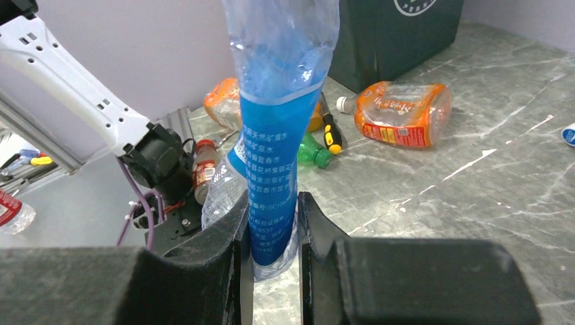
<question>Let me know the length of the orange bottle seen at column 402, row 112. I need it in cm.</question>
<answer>19.2</answer>
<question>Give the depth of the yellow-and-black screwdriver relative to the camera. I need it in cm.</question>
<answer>52.1</answer>
